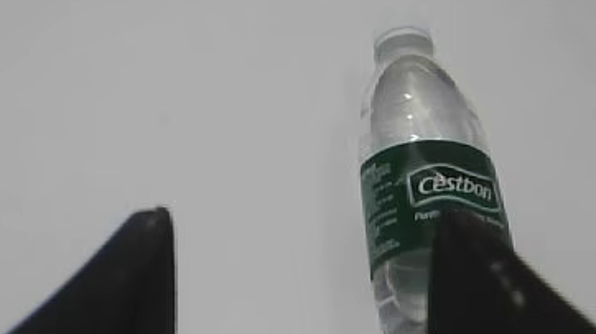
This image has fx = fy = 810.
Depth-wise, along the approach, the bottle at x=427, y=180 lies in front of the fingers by 201 millimeters.
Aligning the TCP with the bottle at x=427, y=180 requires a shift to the right.
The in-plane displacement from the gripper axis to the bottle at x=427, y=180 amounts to 58 millimeters right and 102 millimeters down.
